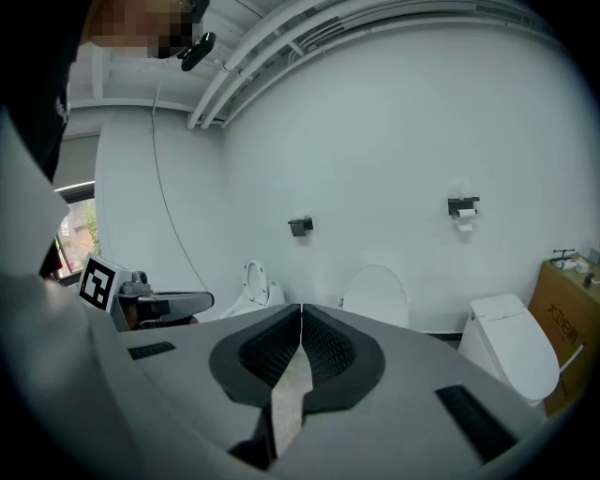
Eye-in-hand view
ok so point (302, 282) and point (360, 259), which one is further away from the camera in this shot Point (302, 282)
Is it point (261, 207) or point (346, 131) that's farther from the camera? Point (261, 207)
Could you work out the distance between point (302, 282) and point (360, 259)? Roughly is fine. 0.6 m
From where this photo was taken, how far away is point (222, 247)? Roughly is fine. 1.7 m
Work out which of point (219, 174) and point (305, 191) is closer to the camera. Point (305, 191)
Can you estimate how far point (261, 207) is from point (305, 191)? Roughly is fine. 0.6 m
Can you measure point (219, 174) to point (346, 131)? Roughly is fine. 1.6 m
